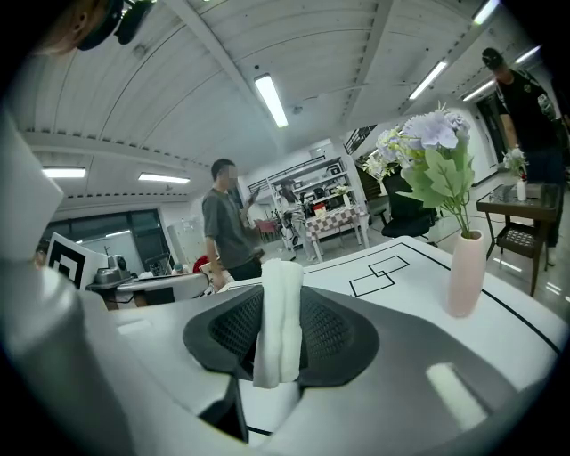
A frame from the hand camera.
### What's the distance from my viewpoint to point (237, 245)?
3 ft

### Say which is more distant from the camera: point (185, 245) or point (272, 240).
point (272, 240)

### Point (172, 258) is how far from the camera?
11 ft

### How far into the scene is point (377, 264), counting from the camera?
1 ft

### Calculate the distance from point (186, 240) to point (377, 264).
15 ft

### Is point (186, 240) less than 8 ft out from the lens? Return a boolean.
false

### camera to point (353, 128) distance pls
10 ft

